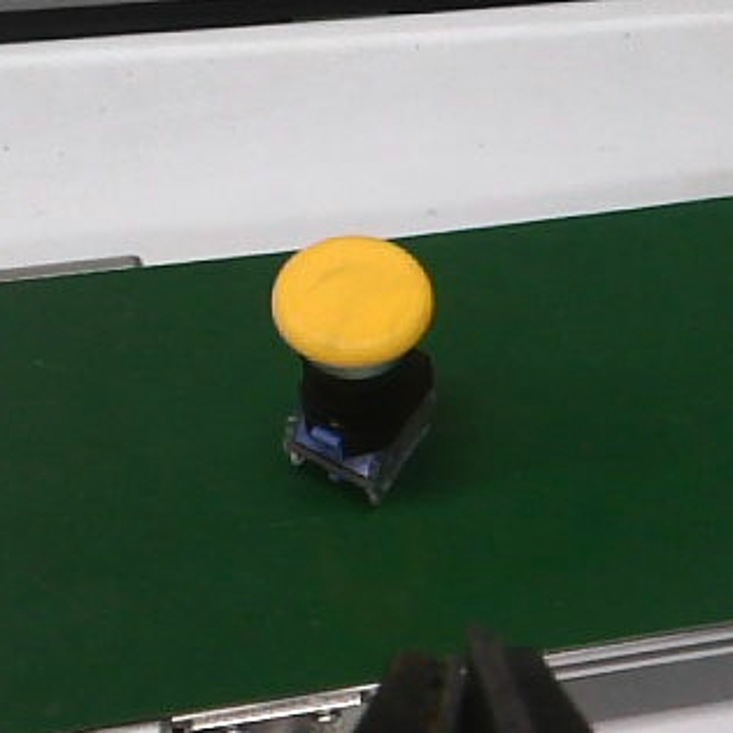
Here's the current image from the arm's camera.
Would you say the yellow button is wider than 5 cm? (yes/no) no
